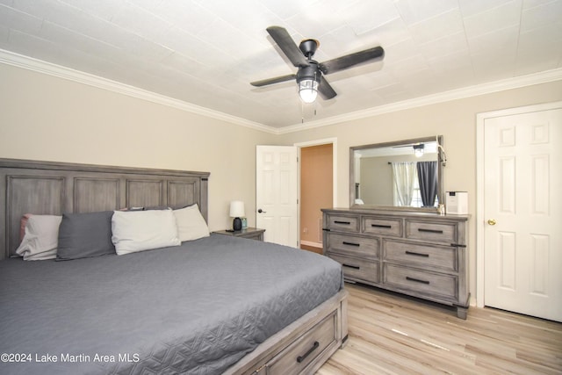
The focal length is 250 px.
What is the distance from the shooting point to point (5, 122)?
2.20 metres

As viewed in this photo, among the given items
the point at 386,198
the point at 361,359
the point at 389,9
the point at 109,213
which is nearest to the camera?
the point at 389,9

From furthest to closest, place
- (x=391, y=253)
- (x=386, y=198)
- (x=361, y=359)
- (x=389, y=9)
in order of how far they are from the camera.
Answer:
(x=386, y=198) → (x=391, y=253) → (x=361, y=359) → (x=389, y=9)

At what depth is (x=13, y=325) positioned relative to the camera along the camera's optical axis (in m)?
1.04

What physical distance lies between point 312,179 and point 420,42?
398cm

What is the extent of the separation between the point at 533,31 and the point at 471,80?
874 millimetres

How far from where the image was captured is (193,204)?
3.38m

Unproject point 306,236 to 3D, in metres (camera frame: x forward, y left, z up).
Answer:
(5.89, -0.60, -1.14)

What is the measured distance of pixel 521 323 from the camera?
2.51 metres

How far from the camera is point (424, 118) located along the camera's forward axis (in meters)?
3.28

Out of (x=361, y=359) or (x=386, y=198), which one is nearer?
(x=361, y=359)

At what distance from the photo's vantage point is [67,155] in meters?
2.50

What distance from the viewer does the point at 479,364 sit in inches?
76.2

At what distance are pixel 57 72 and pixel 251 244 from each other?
8.20 ft

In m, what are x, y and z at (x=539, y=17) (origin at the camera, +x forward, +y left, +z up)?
(1.74, -1.77, 1.16)

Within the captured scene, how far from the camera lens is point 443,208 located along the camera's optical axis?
3.07 meters

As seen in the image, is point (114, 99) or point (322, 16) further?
point (114, 99)

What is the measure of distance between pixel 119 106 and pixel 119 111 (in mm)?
60

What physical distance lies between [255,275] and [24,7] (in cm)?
235

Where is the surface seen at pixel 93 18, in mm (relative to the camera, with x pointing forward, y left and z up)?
(1770, 1302, 1177)

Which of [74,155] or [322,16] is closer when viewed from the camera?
[322,16]

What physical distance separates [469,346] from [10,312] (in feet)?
10.1

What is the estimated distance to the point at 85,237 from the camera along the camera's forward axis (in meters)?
2.15
